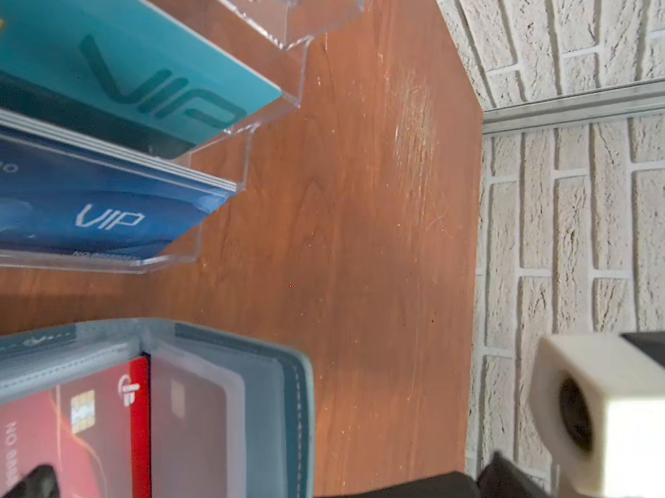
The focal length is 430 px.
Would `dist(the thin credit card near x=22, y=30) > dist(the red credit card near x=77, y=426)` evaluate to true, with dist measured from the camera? no
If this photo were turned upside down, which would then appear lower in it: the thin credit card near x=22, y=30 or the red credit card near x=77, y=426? the thin credit card
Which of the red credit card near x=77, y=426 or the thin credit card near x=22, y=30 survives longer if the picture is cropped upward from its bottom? the thin credit card
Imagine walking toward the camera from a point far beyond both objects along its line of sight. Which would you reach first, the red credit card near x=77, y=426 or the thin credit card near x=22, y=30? the red credit card
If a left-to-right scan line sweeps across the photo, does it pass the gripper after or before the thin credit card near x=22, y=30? after
